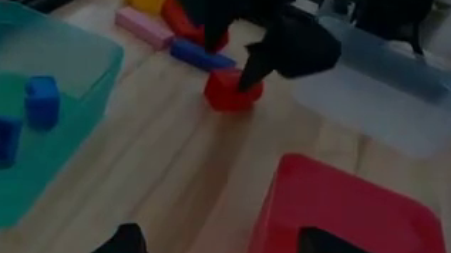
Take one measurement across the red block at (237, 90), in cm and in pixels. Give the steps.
Actual size ≈ 6.4 cm
Edge pixels: (204, 90), (262, 90)
Size in pixels = 262 − 204 = 58 px
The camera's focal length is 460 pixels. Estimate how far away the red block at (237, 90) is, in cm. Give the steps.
Distance from the camera = focal length × actual size ÷ size in pixels = 460 × 6.4 ÷ 58 = 50.8 cm
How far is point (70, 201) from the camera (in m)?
0.348
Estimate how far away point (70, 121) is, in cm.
33.6
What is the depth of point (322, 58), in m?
0.372
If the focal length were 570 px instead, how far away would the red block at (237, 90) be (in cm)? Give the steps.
Distance from the camera = focal length × actual size ÷ size in pixels = 570 × 6.4 ÷ 58 = 62.9 cm
